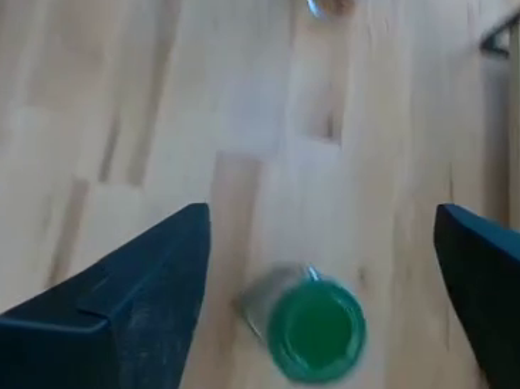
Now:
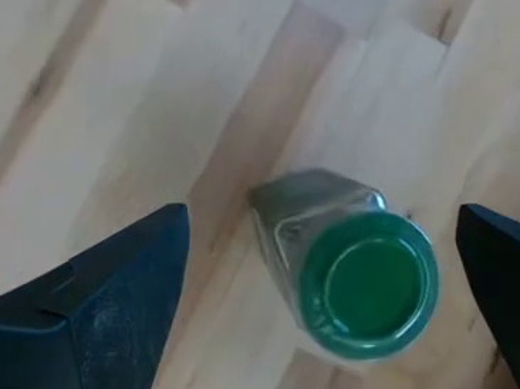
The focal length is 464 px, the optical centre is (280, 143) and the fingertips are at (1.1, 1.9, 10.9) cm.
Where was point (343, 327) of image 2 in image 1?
[307, 366]
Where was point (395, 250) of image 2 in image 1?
[328, 304]
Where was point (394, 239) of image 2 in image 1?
[322, 295]
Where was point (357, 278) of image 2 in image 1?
[307, 330]
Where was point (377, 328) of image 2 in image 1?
[330, 359]
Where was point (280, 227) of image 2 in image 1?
[254, 316]
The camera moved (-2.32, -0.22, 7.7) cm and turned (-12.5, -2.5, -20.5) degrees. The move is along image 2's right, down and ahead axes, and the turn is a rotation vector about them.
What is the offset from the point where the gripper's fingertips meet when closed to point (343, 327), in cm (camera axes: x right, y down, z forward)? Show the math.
Same point in image 1: (307, 366)
Lens distortion: small
Without the rotation = (307, 366) rotated by (12.5, 2.5, 20.5) degrees = (267, 253)
Parallax in x = 267 − 343 = -76 px
Pixels from centre = 267 − 280 = -13 px
Depth = (focal length × move right − pixels from centre × move ahead) / parallax = (464 × (-2.32) − (-13) × 7.7) / (-76) = (-1076.48 − (-100.1)) / (-76) = -976.38 / (-76) = 12.8 cm
Right of the camera = (x − centre x) × depth / focal length = (343 − 280) × 12.8 / 464 = 1.7 cm
Down from the camera = (y − centre y) × depth / focal length = (327 − 143) × 12.8 / 464 = 5.1 cm
Offset = (right, down, depth) − fingertips = (1.7, 5.1, 12.8) − (1.1, 1.9, 10.9) = (0.6, 3.2, 1.9) cm
If I closed now, would that point be between the fingertips? no
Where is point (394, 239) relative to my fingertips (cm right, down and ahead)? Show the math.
Same point in image 1: (322, 295)
Lens distortion: small
Without the rotation = (322, 295) rotated by (12.5, 2.5, 20.5) degrees = (304, 199)
Parallax in x = 304 − 394 = -90 px
Pixels from centre = 304 − 280 = 24 px
Depth = (focal length × move right − pixels from centre × move ahead) / parallax = (464 × (-2.32) − 24 × 7.7) / (-90) = (-1076.48 − 184.8) / (-90) = -1261.28 / (-90) = 14.0 cm
Right of the camera = (x − centre x) × depth / focal length = (394 − 280) × 14.0 / 464 = 3.4 cm
Down from the camera = (y − centre y) × depth / focal length = (239 − 143) × 14.0 / 464 = 2.9 cm
Offset = (right, down, depth) − fingertips = (3.4, 2.9, 14.0) − (1.1, 1.9, 10.9) = (2.3, 1.0, 3.1) cm
If I closed now, would that point be between the fingertips? no
